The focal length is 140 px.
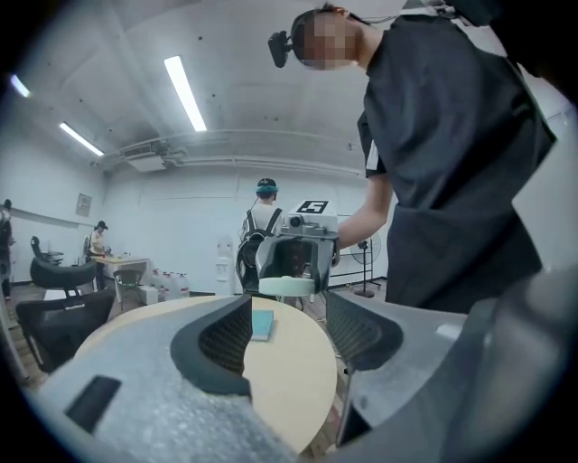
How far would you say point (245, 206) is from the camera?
283.8 centimetres

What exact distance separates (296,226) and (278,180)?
3.08 m

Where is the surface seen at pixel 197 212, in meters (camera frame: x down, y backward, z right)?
(-0.320, -2.599, -1.952)

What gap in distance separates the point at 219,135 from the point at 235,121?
17.10 inches

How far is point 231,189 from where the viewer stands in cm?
283.4

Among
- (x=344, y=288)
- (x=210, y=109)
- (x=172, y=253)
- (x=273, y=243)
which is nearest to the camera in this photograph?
(x=273, y=243)

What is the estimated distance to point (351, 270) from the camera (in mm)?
3142

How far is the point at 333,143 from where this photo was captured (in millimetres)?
2920

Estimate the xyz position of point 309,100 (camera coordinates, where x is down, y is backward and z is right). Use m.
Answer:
(-2.394, -2.015, 0.383)

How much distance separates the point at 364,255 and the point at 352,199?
150.5 cm

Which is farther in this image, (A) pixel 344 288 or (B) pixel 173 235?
(A) pixel 344 288

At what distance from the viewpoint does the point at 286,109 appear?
7.307ft

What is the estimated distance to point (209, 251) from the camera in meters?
2.54

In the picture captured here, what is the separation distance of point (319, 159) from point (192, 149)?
10.079ft

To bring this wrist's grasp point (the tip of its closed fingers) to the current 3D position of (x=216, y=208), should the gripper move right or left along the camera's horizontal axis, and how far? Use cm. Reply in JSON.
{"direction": "left", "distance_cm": 155.2}

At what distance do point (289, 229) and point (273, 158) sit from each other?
8.998 ft

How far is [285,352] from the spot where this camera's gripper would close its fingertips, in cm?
45.1

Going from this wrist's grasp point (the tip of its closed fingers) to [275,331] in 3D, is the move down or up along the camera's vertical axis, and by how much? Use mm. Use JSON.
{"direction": "down", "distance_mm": 382}

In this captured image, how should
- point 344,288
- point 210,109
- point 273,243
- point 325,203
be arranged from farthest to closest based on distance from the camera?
1. point 344,288
2. point 210,109
3. point 325,203
4. point 273,243

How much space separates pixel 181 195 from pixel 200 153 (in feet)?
3.47

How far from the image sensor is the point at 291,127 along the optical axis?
8.808 ft

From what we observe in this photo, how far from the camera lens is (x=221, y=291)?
231.2 cm

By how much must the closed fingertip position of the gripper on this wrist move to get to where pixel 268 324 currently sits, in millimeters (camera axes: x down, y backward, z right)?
(341, -381, -91)

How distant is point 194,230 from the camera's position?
2.53m

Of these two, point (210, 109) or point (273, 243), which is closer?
point (273, 243)

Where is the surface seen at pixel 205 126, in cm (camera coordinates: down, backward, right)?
(-150.7, -156.2, -123.3)

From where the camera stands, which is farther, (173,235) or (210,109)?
(173,235)
